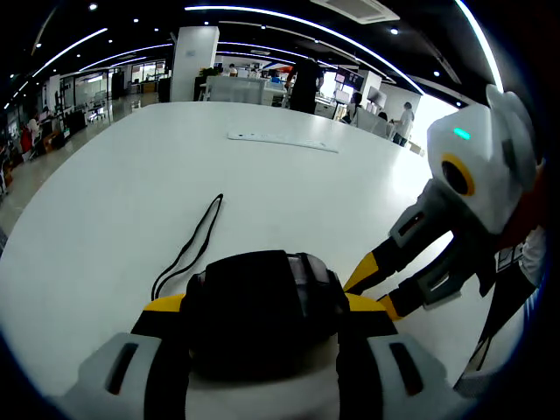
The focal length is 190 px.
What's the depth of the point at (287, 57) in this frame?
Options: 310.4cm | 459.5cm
459.5cm
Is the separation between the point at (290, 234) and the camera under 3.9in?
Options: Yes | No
No
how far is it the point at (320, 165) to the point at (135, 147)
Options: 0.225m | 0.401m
0.401m
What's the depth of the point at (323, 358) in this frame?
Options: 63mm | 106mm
106mm
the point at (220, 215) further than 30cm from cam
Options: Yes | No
No
